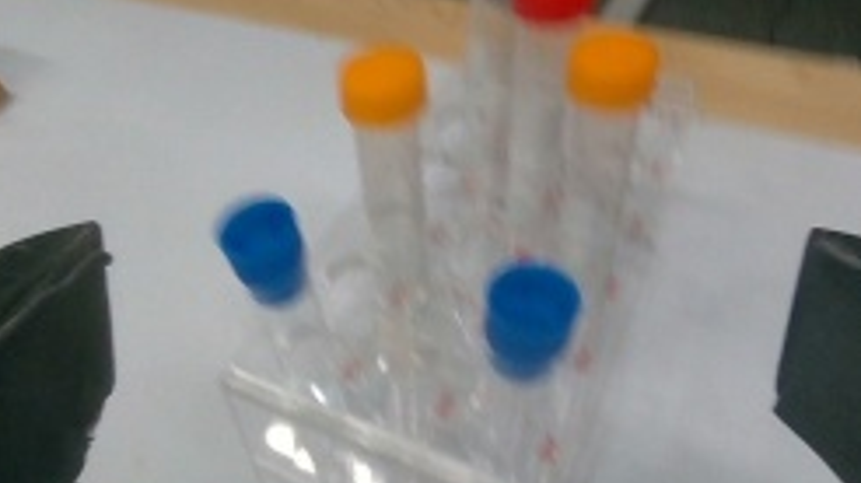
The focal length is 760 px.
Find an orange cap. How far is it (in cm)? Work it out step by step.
Position in the image: (386, 89)
Edges: (341, 85), (425, 85)
Size in pixels = 425 - 341 = 84 px
Real size ≈ 1.9 cm
Depth = focal length · real size / size in pixels = 760 · 1.9 / 84 = 17.2 cm
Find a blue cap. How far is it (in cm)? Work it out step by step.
Position in the image: (260, 246)
Edges: (244, 204), (291, 297)
Size in pixels = √((291 - 244)² + (297 - 204)²) = 104 px
Real size ≈ 2.1 cm
Depth = focal length · real size / size in pixels = 760 · 2.1 / 104 = 15.3 cm
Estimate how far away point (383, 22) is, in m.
0.463
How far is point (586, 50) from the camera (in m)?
0.177
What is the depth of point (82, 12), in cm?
46.8
